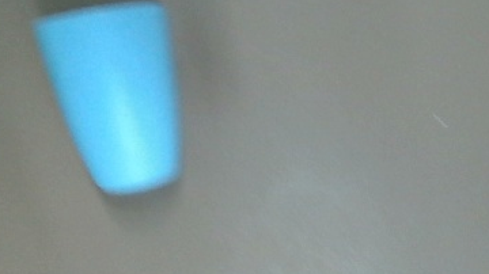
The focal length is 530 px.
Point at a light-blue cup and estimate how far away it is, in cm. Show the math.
Position in the image: (106, 54)
Edge pixels: (97, 6), (134, 191)
Size in pixels = sqrt((134 - 97)^2 + (191 - 6)^2) = 189 px
Physical size ≈ 10.8 cm
Distance = focal length * physical size / size in pixels = 530 * 10.8 / 189 = 30.3 cm
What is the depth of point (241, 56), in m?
0.358
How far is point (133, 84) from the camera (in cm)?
29.3
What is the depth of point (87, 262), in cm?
37.0
